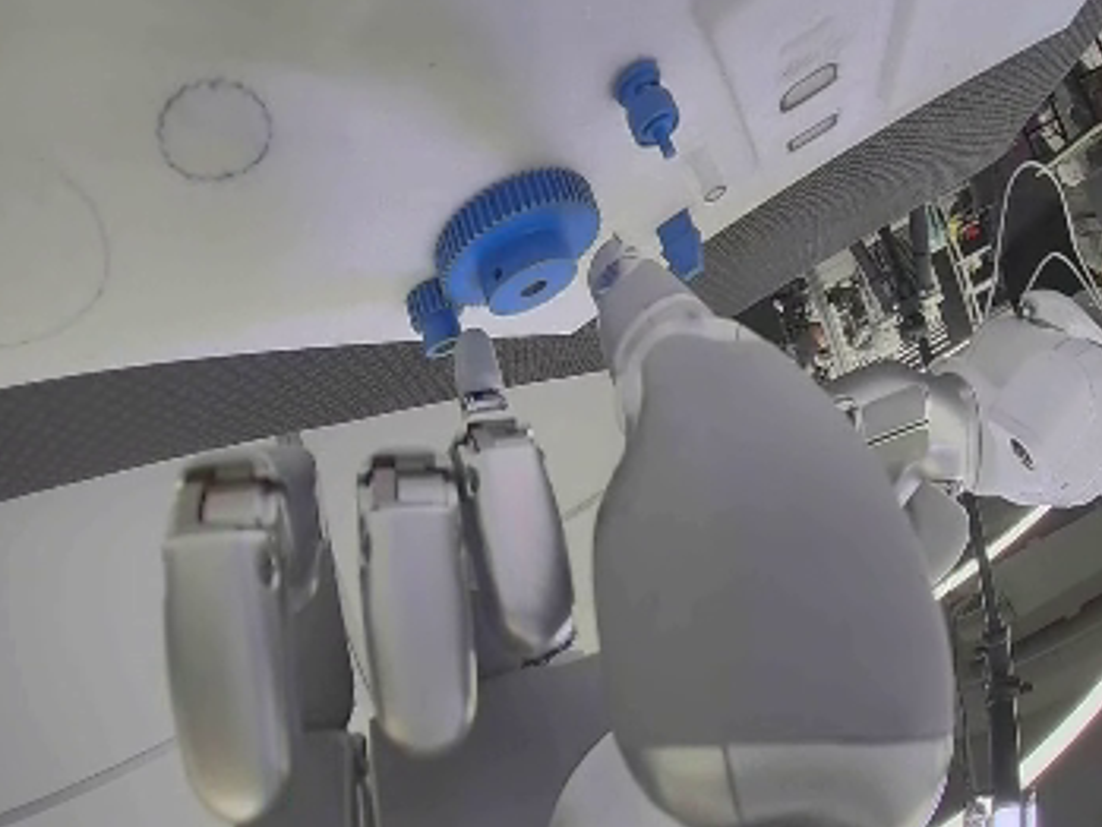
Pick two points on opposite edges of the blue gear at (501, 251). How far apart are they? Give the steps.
Physical span ≈ 5.7 cm
Endpoints: (444, 280), (594, 205)
Span in pixels = √((594 - 444)² + (280 - 205)²) = 168 px
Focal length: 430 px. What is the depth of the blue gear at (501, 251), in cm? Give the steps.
Distance = focal length × physical span / span in pixels = 430 × 5.7 / 168 = 14.6 cm
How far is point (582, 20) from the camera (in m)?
0.08
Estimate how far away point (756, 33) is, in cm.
9.8
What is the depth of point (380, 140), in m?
0.09
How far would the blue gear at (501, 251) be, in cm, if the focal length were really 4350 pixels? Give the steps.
Distance = focal length × physical span / span in pixels = 4350 × 5.7 / 168 = 147.6 cm
